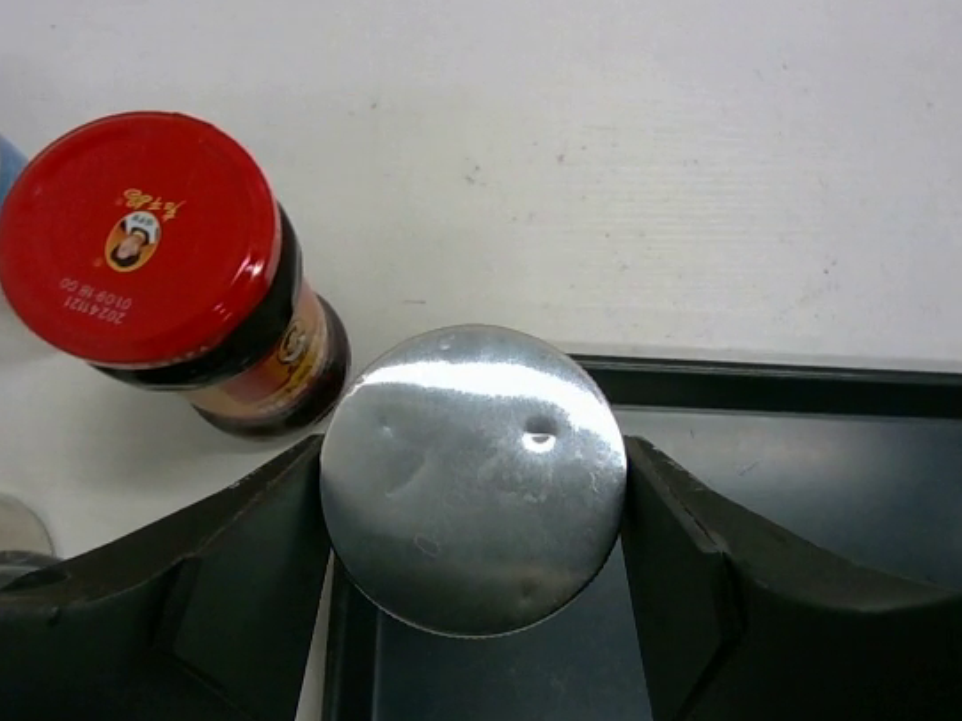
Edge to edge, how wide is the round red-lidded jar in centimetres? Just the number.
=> 6.6
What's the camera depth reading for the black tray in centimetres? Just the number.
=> 29.9
